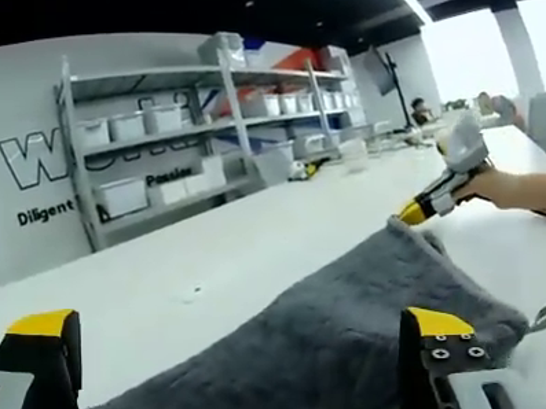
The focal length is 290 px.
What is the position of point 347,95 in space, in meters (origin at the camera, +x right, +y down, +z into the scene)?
(1.237, -1.737, 4.396)

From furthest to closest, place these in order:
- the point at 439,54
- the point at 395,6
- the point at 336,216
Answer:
the point at 439,54 → the point at 395,6 → the point at 336,216

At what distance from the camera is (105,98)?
2.266m

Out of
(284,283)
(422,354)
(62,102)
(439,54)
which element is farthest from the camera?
(439,54)

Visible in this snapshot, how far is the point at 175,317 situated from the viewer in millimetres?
348

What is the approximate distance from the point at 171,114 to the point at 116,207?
0.889m

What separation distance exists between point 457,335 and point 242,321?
26.8 centimetres

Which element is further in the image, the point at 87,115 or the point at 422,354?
the point at 87,115

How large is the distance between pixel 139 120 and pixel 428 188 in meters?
2.260

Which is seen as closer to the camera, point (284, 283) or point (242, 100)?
point (284, 283)

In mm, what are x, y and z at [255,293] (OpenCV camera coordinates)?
(-22, 120, 382)

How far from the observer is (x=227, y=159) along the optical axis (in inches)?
114.15

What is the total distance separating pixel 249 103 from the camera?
313.8cm

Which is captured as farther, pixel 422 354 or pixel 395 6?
pixel 395 6

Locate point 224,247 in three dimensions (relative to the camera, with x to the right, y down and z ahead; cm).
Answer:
(-10.3, 9.4, 62.1)

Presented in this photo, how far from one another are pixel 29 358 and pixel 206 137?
10.382ft

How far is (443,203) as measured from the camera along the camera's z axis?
36.2 centimetres

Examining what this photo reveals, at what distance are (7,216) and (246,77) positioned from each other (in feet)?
9.233

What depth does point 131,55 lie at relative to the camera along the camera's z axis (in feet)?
8.027

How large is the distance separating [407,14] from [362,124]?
2416 millimetres

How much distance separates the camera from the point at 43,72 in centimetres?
180.5

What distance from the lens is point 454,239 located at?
359 millimetres

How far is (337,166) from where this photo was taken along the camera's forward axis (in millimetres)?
1539
